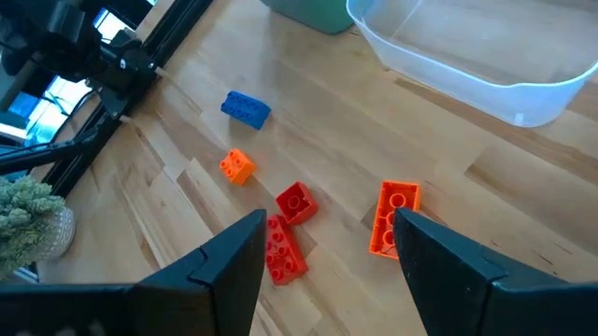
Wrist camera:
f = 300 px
Is distance camera to the blue brick located at (245, 108) smaller than 70 centimeters?
Options: No | Yes
Yes

Which is at a greater distance from the camera, the spot at pixel (41, 203) or the small orange brick located at (236, 167)?
Options: the spot at pixel (41, 203) | the small orange brick located at (236, 167)
the spot at pixel (41, 203)

how much deeper in the frame is the spot at pixel (178, 47) than the spot at pixel (356, 280)
Options: 50.5 centimeters | 27.5 centimeters | 15.0 centimeters
27.5 centimeters

closer to camera: the spot at pixel (502, 147) or the spot at pixel (137, 22)?
Options: the spot at pixel (502, 147) | the spot at pixel (137, 22)
the spot at pixel (502, 147)

